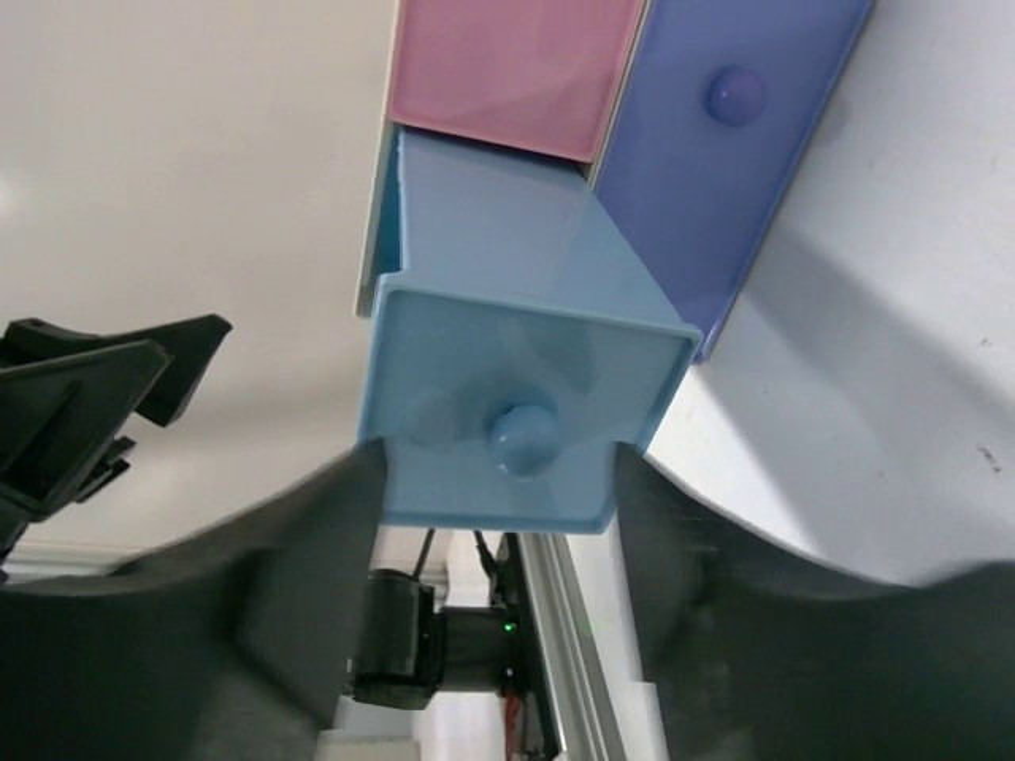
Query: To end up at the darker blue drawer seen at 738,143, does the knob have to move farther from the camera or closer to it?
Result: farther
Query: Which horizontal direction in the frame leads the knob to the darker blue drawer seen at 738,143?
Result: right
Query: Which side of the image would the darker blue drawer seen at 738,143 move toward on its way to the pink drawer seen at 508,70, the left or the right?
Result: left
